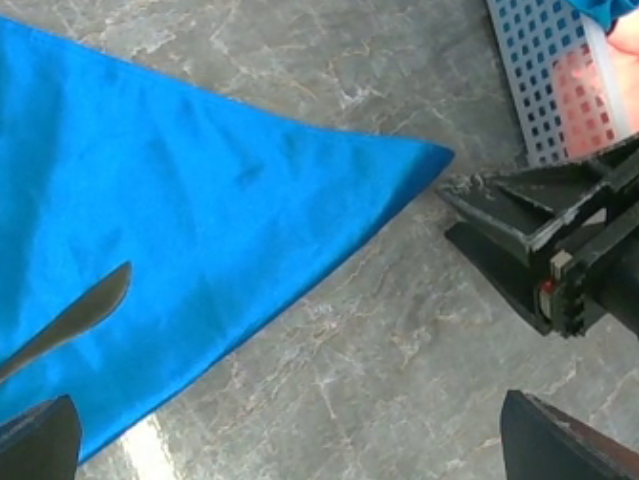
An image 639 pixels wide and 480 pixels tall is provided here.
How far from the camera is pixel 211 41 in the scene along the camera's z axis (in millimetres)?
431

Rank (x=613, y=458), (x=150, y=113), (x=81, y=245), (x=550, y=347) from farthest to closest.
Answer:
1. (x=550, y=347)
2. (x=150, y=113)
3. (x=81, y=245)
4. (x=613, y=458)

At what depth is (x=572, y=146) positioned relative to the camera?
0.49m

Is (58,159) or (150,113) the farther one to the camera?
(150,113)

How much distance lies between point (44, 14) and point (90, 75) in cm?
3.7

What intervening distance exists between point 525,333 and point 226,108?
251 mm

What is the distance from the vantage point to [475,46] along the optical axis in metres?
0.54

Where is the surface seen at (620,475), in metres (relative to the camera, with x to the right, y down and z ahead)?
(0.040, 0.031, 0.097)

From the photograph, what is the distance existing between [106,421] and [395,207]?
0.22 metres

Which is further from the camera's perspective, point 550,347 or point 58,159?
point 550,347

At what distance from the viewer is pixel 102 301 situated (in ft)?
1.21

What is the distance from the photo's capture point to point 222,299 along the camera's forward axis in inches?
15.75

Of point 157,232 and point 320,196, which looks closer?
point 157,232

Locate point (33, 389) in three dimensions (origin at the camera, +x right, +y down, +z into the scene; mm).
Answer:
(-134, 70, 343)

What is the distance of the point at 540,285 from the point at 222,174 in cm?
18.2

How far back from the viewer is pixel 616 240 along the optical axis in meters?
0.38

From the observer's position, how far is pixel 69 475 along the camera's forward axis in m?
0.14

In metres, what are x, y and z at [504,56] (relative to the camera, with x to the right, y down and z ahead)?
(0.127, -0.125, 0.536)

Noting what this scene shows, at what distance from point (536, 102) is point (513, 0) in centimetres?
6.7

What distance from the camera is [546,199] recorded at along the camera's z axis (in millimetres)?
404

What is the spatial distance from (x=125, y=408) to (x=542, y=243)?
0.734 feet

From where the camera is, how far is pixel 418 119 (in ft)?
1.64

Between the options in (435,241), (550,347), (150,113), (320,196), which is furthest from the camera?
(550,347)
